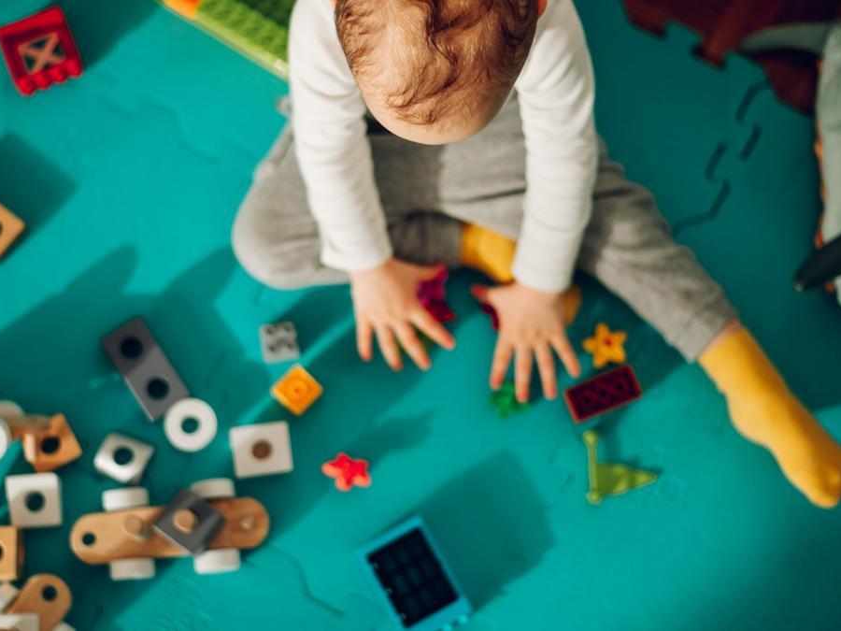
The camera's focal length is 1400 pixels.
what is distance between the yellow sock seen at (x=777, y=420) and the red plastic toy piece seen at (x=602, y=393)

approx 12.9 centimeters

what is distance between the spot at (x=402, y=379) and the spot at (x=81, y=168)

approx 29.9 centimeters

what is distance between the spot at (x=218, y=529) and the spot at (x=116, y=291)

approx 20.4 centimeters

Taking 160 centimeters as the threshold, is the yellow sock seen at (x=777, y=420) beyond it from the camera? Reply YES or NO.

NO

